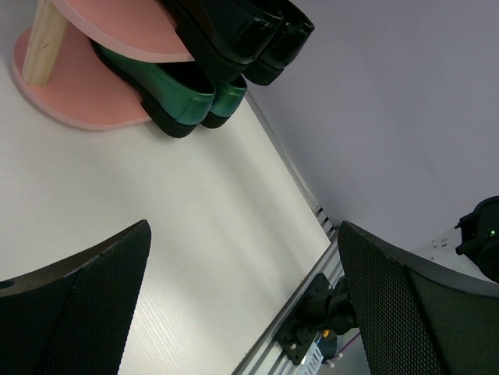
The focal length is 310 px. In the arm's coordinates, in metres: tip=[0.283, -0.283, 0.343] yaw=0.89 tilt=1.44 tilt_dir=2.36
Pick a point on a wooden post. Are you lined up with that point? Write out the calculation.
Wooden post: at (49, 29)
Spot straight below the gripper: (78, 310)
Gap right in the picture ≈ -0.130 m
Gap up in the picture ≈ 0.264 m
Picture right, in the arm's axes = (cos(yaw), sin(yaw)) = (cos(0.89), sin(0.89)) = (0.629, 0.777)
Picture up, in the arm's axes = (-sin(yaw), cos(yaw)) = (-0.777, 0.629)
Move = gap right * picture right + gap up * picture up = -0.130 * (0.629, 0.777) + 0.264 * (-0.777, 0.629) = (-0.287, 0.065) m
New position = tip + move = (0.283, -0.283) + (-0.287, 0.065) = (-0.004, -0.218) m
Length of the move = sqrt((-0.287)^2 + 0.065^2) = 0.294 m
Lined up (within 0.02 m)? 0.294 >= 0.02, so no
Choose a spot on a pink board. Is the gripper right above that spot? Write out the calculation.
Pink board: at (83, 94)
Spot straight below the gripper: (78, 310)
Gap right in the picture ≈ -0.075 m
Gap up in the picture ≈ 0.289 m
Picture right, in the arm's axes = (cos(yaw), sin(yaw)) = (cos(0.89), sin(0.89)) = (0.629, 0.777)
Picture up, in the arm's axes = (-sin(yaw), cos(yaw)) = (-0.777, 0.629)
Move = gap right * picture right + gap up * picture up = -0.075 * (0.629, 0.777) + 0.289 * (-0.777, 0.629) = (-0.272, 0.124) m
New position = tip + move = (0.283, -0.283) + (-0.272, 0.124) = (0.011, -0.159) m
Length of the move = sqrt((-0.272)^2 + 0.124^2) = 0.299 m
Lined up (within 0.02 m)? 0.299 >= 0.02, so no
